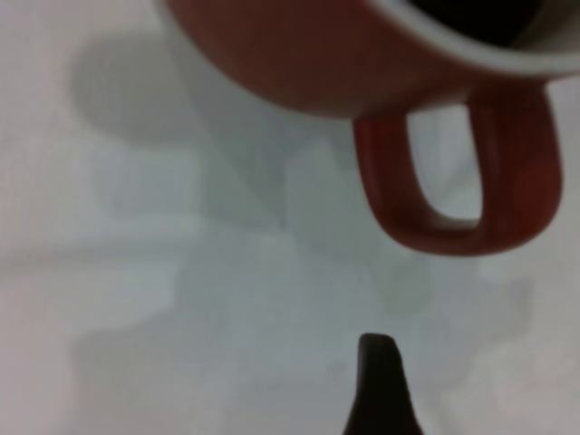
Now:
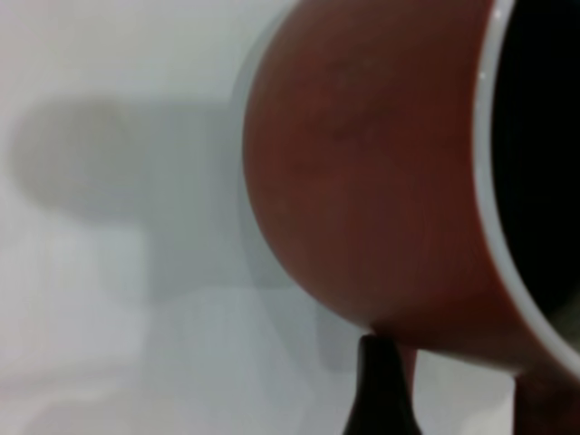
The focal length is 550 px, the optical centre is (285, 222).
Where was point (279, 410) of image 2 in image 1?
[227, 135]
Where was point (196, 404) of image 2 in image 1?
[136, 120]
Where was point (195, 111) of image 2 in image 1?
out of view
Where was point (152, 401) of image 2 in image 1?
[88, 112]
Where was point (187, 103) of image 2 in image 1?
out of view
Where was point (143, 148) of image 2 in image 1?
out of view
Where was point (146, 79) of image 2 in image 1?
out of view
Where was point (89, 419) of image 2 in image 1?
[23, 125]
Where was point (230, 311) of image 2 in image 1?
[162, 19]
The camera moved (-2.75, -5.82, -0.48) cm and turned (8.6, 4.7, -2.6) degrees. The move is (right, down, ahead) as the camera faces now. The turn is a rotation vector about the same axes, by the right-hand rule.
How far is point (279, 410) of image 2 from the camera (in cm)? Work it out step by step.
Match in image 1: (227, 135)
Lens distortion: small
With the camera's turn undone = (227, 135) rotated by (-8.6, -4.7, 2.6) degrees = (184, 214)
Parallax in y = 214 - 410 = -196 px
Pixels from centre = 214 - 222 = -8 px
Depth = (focal length × move down - pixels from centre × move ahead) / parallax = (550 × (-5.82) - (-8) × (-0.48)) / (-196) = (-3201 - 3.84) / (-196) = -3204.84 / (-196) = 16.4 cm
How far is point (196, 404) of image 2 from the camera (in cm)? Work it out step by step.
Match in image 1: (136, 120)
Lens distortion: small
With the camera's turn undone = (136, 120) rotated by (-8.6, -4.7, 2.6) degrees = (92, 194)
Parallax in y = 194 - 404 = -210 px
Pixels from centre = 194 - 222 = -28 px
Depth = (focal length × move down - pixels from centre × move ahead) / parallax = (550 × (-5.82) - (-28) × (-0.48)) / (-210) = (-3201 - 13.44) / (-210) = -3214.44 / (-210) = 15.3 cm
